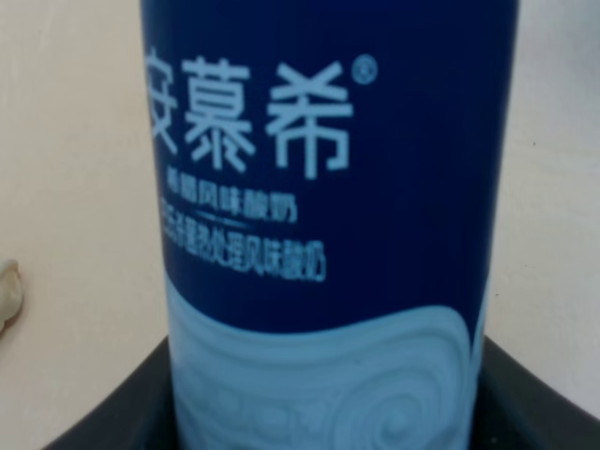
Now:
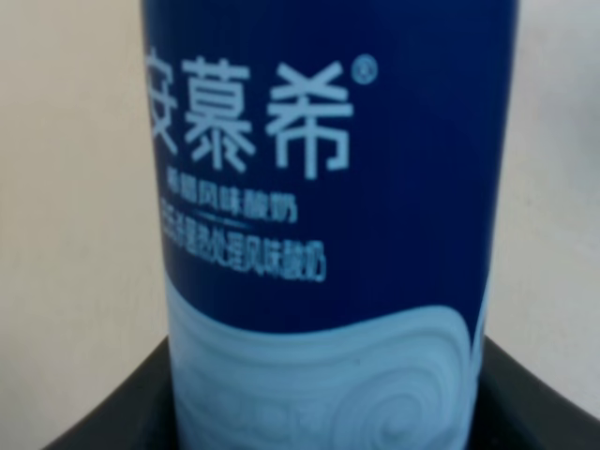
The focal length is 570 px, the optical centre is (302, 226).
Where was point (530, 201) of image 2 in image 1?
[537, 140]
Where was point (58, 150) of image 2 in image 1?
[86, 235]
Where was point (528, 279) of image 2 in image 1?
[559, 217]
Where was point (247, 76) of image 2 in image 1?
moved
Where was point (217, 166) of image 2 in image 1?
moved
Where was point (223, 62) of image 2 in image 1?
moved
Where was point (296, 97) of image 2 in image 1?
moved
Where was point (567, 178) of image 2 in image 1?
[569, 106]
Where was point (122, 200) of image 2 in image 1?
[150, 261]
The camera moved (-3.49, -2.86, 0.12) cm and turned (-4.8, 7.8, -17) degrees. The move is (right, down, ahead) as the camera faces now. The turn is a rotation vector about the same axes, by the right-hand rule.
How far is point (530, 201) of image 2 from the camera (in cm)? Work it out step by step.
In image 1: (537, 140)
Lens distortion: small
Without the rotation = (537, 140) rotated by (4.8, -7.8, 17) degrees = (474, 156)
Shift in x = 474 - 530 = -56 px
Pixels from centre = 474 - 302 = 172 px
Depth = (focal length * move right - pixels from centre * move ahead) / shift = (570 * (-3.49) - 172 * 0.12) / (-56) = (-1989.3 - 20.64) / (-56) = -2009.94 / (-56) = 35.9 cm
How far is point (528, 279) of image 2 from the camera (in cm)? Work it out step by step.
In image 1: (559, 217)
Lens distortion: small
Without the rotation = (559, 217) rotated by (4.8, -7.8, 17) degrees = (470, 232)
Shift in x = 470 - 528 = -58 px
Pixels from centre = 470 - 302 = 168 px
Depth = (focal length * move right - pixels from centre * move ahead) / shift = (570 * (-3.49) - 168 * 0.12) / (-58) = (-1989.3 - 20.16) / (-58) = -2009.46 / (-58) = 34.6 cm
